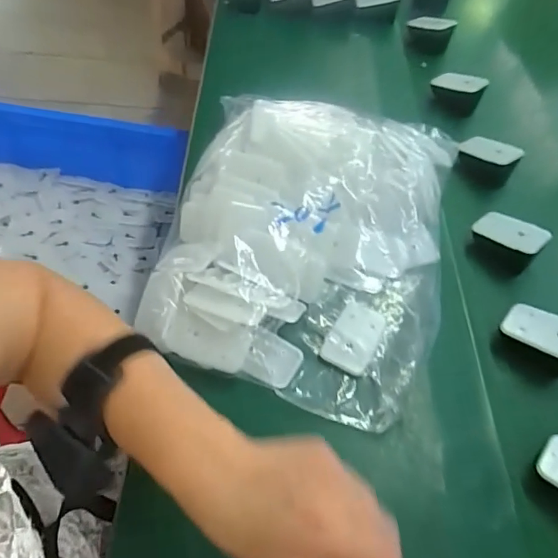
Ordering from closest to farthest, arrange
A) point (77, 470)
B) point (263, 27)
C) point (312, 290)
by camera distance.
point (77, 470), point (312, 290), point (263, 27)

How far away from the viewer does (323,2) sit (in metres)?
0.722

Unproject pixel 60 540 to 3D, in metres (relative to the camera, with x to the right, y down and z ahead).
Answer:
(-0.155, 0.186, 0.335)

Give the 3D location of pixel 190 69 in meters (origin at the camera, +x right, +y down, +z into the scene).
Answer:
(-0.305, -0.726, 1.628)

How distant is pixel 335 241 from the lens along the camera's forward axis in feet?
1.562

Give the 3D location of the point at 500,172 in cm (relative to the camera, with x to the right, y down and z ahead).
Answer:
(26.1, -12.5, 55.4)

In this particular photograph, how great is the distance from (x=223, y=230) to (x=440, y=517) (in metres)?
0.299

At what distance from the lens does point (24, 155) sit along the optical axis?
0.829 m

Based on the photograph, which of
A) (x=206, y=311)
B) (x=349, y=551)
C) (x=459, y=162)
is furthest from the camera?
(x=459, y=162)

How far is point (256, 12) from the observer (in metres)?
0.740

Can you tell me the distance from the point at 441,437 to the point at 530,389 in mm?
106

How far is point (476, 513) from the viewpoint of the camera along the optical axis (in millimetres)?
354

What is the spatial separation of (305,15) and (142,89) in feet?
3.973

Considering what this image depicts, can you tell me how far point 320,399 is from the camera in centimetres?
39.9

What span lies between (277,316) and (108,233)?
47.2 centimetres

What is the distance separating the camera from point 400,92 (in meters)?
0.723

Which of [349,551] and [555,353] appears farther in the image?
[555,353]

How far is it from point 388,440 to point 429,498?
0.051 m

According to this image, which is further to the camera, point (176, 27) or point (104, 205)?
point (176, 27)

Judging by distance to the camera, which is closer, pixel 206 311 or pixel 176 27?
pixel 206 311

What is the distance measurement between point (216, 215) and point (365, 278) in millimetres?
159

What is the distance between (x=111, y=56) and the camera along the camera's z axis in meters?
1.824

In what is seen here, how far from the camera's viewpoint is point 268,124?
0.478m
